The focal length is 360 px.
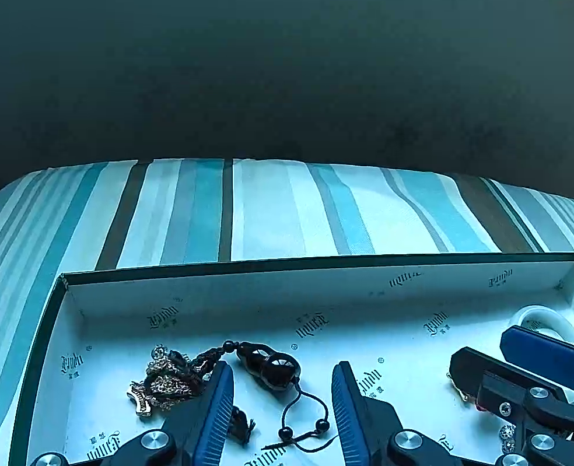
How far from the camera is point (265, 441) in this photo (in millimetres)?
133

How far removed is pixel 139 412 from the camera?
0.133m

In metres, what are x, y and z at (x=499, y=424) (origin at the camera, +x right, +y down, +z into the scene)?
(0.109, 0.092, 0.139)

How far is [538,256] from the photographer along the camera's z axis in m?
0.190

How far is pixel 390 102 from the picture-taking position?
1.726 feet

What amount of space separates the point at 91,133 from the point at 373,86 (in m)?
0.444

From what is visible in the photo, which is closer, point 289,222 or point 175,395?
point 175,395

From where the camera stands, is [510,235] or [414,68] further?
[414,68]

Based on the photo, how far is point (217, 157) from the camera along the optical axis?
1.851ft

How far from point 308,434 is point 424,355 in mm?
76

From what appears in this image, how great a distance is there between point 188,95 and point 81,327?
0.419m

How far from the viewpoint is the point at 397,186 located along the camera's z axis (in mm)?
318

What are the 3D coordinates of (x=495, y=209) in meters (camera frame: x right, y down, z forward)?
(0.206, -0.030, 0.314)

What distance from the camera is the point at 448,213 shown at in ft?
0.965

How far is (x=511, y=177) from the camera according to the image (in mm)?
629

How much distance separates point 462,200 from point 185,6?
1.375ft

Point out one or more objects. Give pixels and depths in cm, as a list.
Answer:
- dark wall (283, 53): 46.7 cm
